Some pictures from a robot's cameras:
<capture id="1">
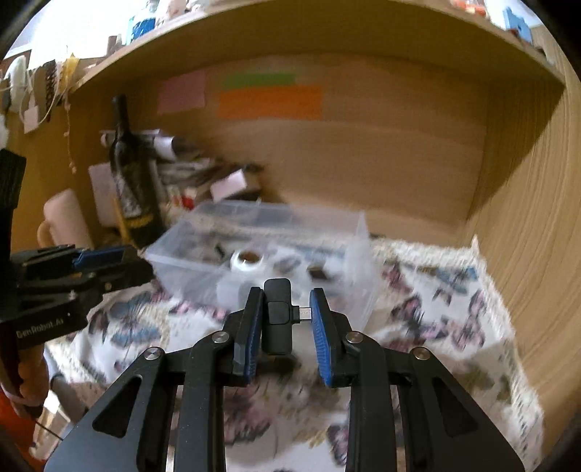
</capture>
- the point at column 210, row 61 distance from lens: 12.8 in
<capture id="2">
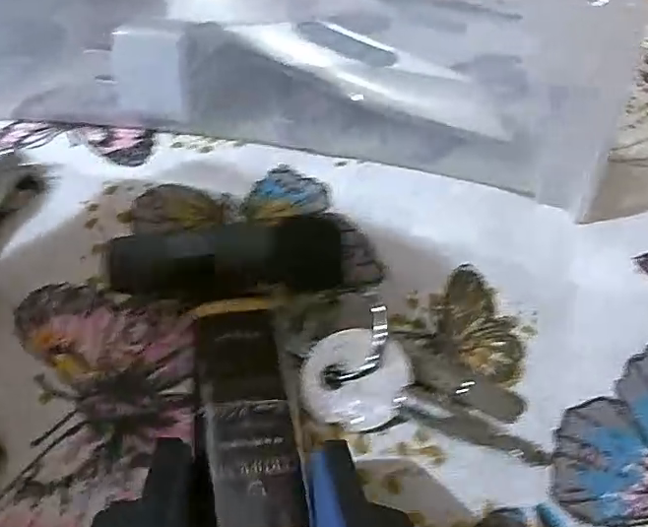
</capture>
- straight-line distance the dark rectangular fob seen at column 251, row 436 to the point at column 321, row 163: 4.3 in
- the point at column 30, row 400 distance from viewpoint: 5.5 in
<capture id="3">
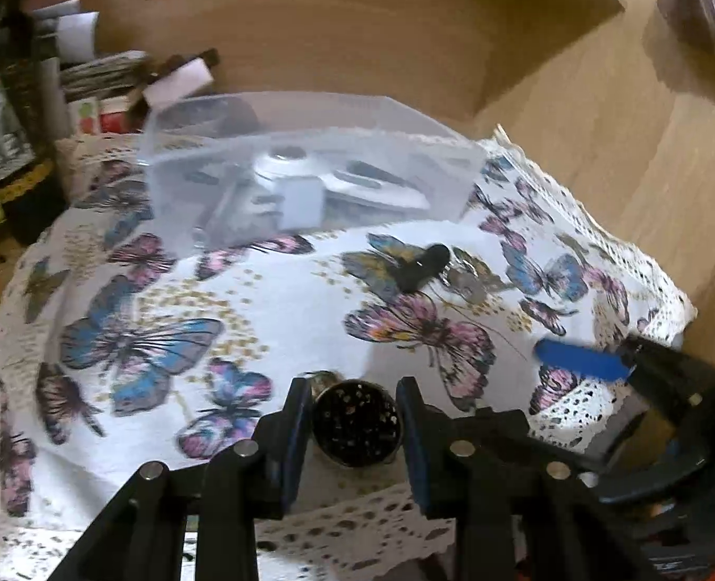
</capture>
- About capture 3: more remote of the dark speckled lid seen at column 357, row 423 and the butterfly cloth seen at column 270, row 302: the butterfly cloth
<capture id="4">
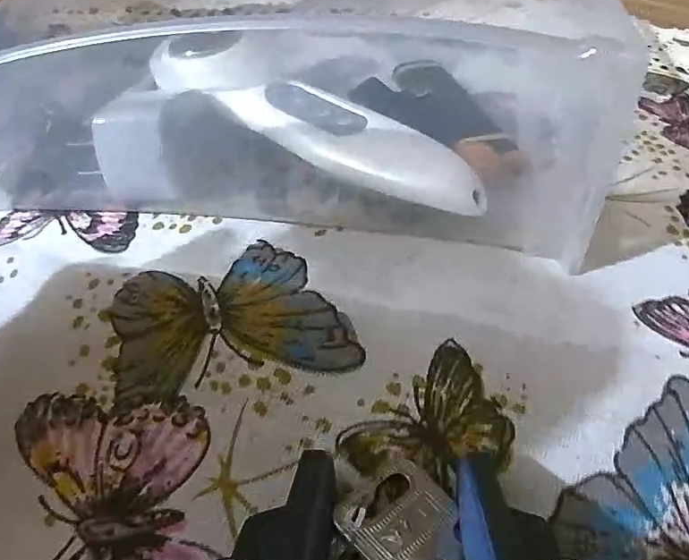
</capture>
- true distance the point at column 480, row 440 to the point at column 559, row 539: 1.2 in
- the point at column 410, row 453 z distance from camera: 5.0 in
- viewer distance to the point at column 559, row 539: 4.3 in
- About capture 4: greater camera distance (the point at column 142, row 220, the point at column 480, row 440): the point at column 142, row 220
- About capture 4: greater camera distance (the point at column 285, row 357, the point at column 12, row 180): the point at column 12, row 180
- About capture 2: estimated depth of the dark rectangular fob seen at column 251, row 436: 4.6 in
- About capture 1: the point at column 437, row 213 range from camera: 14.2 in
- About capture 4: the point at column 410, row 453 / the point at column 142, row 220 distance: 5.0 in
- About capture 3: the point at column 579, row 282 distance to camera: 9.2 in
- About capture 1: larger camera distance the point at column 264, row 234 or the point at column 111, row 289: the point at column 264, row 234
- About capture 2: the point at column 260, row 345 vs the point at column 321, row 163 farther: the point at column 321, row 163
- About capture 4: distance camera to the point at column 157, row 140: 6.5 in
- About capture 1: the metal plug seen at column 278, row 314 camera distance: 4.5 in
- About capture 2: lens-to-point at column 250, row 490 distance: 4.3 in
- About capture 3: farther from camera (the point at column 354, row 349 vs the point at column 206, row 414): the point at column 354, row 349
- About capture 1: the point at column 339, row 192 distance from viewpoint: 16.2 in
